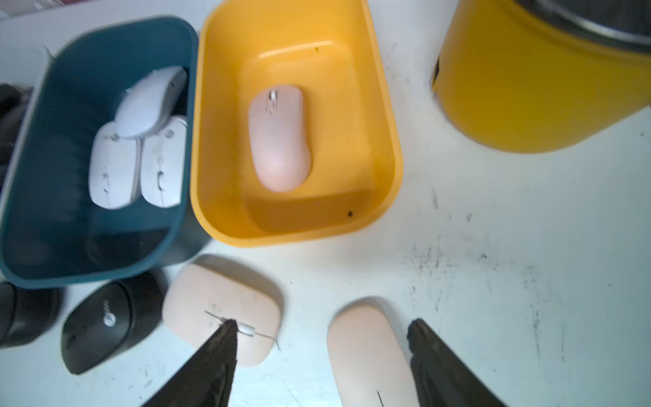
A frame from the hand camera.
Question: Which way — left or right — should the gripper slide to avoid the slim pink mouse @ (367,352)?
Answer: left

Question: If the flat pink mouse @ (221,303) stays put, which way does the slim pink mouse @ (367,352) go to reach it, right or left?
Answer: left

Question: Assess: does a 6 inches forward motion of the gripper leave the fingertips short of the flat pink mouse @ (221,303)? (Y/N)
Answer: N

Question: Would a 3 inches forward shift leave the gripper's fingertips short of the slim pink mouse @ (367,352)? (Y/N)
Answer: N

